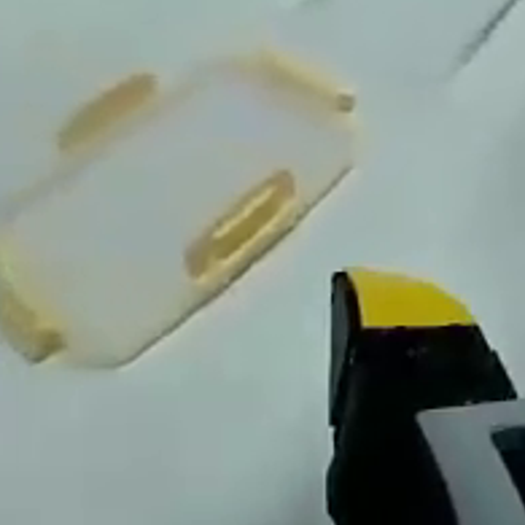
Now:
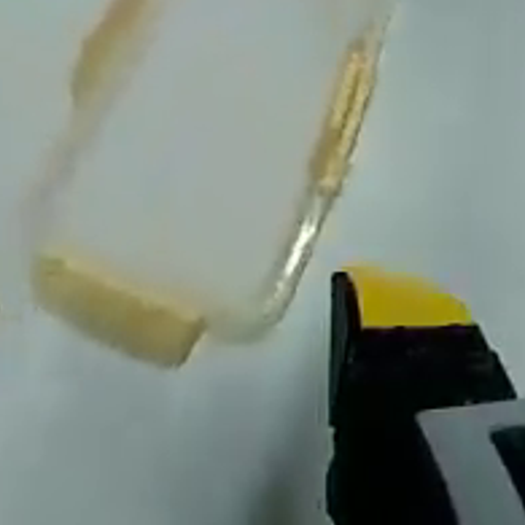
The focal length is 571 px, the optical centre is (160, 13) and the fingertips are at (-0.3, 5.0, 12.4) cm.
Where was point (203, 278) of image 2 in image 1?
[95, 315]
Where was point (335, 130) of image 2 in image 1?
[219, 242]
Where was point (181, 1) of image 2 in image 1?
[184, 105]
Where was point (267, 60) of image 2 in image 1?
[223, 172]
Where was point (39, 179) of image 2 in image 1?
[16, 200]
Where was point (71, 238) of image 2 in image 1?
[18, 250]
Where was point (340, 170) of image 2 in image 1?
[226, 275]
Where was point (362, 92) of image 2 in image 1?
[280, 220]
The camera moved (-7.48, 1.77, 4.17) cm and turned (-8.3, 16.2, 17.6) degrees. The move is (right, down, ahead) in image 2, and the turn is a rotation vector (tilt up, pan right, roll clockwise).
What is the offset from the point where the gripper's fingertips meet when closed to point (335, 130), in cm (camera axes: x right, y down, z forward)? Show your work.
Same point in image 1: (219, 242)
Lens distortion: large, but it has little effect on this depth
Corrected for the turn = (219, 242) rotated by (8.3, -16.2, -17.6) degrees = (111, 148)
Parallax in x = 111 − 335 = -224 px
Pixels from centre = 111 − 160 = -49 px
Depth = (focal length × move right − pixels from centre × move ahead) ÷ parallax = (571 × (-7.48) − (-49) × 4.17) ÷ (-224) = (-4271.08 − (-204.33)) ÷ (-224) = -4066.75 ÷ (-224) = 18.2 cm
Right of the camera ≈ 5.8 cm
Down from the camera ≈ 3.9 cm
Offset = (right, down, depth) − fingertips = (5.8, 3.9, 18.2) − (-0.3, 5.0, 12.4) = (6.1, -1.1, 5.8) cm
Between the fingers? no
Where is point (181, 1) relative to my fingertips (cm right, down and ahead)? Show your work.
Same point in image 1: (184, 105)
Lens distortion: small
Corrected for the turn = (184, 105) rotated by (8.3, -16.2, -17.6) degrees = (38, 37)
Parallax in x = 38 − 181 = -143 px
Pixels from centre = 38 − 160 = -122 px
Depth = (focal length × move right − pixels from centre × move ahead) ÷ parallax = (571 × (-7.48) − (-122) × 4.17) ÷ (-143) = (-4271.08 − (-508.74)) ÷ (-143) = -3762.34 ÷ (-143) = 26.3 cm
Right of the camera = (x − centre x) × depth ÷ focal length = (181 − 160) × 26.3 ÷ 571 = 1.0 cm
Down from the camera = (y − centre y) × depth ÷ focal length = (1 − 13) × 26.3 ÷ 571 = -0.6 cm
Offset = (right, down, depth) − fingertips = (1.0, -0.6, 26.3) − (-0.3, 5.0, 12.4) = (1.3, -5.6, 13.9) cm
Between the fingers? no
